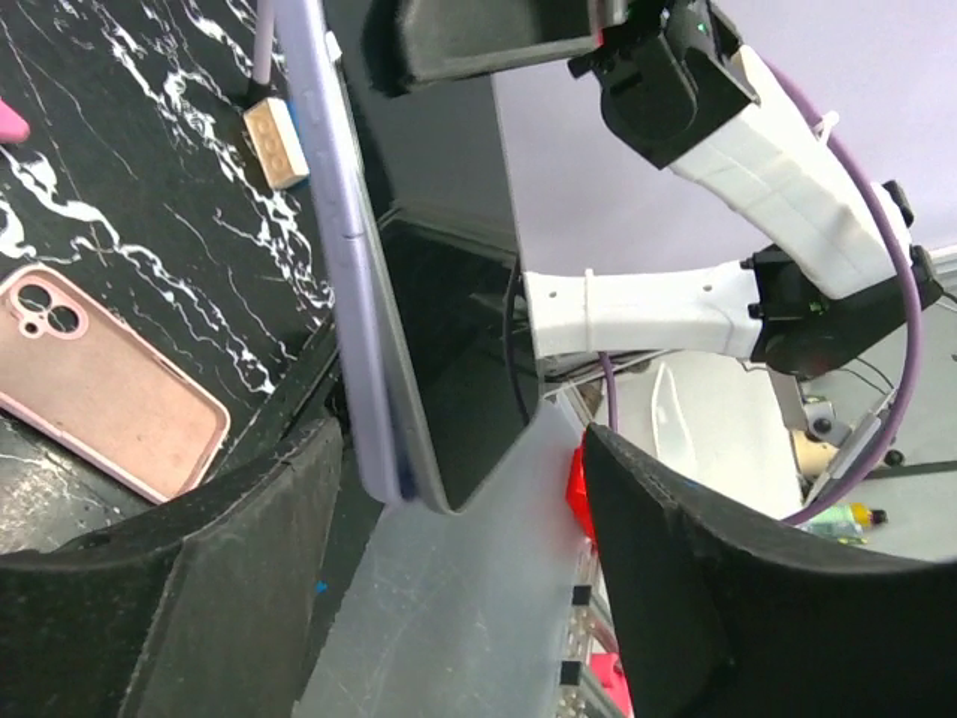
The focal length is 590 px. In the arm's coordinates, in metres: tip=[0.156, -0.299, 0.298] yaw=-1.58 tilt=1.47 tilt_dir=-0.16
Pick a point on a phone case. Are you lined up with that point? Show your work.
Phone case: pixel (81, 377)
Spot straight below the gripper: (404, 449)
Gap right in the picture ≈ 0.008 m, after correcting for the viewing angle (in raw pixels, the point is left of the landing spot)
Gap up in the picture ≈ 0.098 m
Picture right, in the arm's axes = (cos(yaw), sin(yaw)) = (cos(-1.58), sin(-1.58)) = (-0.009, -1.000)
Picture up, in the arm's axes = (-sin(yaw), cos(yaw)) = (1.000, -0.009)
Move = gap right × picture right + gap up × picture up = 0.008 × (-0.009, -1.000) + 0.098 × (1.000, -0.009) = (0.098, -0.009) m
New position = tip + move = (0.156, -0.299) + (0.098, -0.009) = (0.254, -0.308) m
Distance to move = √(0.098² + (-0.009)²) = 0.098 m
Lined up (within 0.02 m)? 0.098 ≥ 0.02, so no
